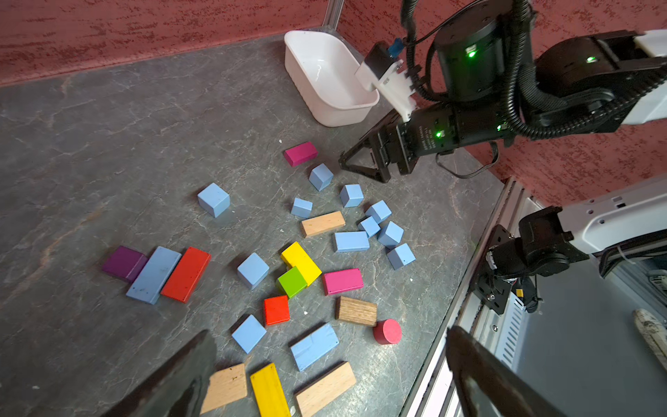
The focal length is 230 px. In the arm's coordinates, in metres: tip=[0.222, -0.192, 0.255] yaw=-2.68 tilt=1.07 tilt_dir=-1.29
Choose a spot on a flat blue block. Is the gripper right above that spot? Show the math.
Flat blue block: at (313, 346)
Where the gripper would land: (271, 358)
Gap right in the image ~ 0.051 m
Gap up in the image ~ 0.012 m
Image right, in the arm's axes = (cos(yaw), sin(yaw)) = (cos(-2.68), sin(-2.68)) = (-0.895, -0.445)
Image up, in the arm's axes = (-sin(yaw), cos(yaw)) = (0.445, -0.895)
Move = gap right * image right + gap up * image up = 0.051 * (-0.895, -0.445) + 0.012 * (0.445, -0.895) = (-0.040, -0.033) m
Target = tip + move = (0.222, -0.192) + (-0.040, -0.033) = (0.182, -0.225) m
Length of the move = sqrt((-0.040)**2 + (-0.033)**2) = 0.052 m
Lined up (within 0.02 m)? 0.052 >= 0.02, so no
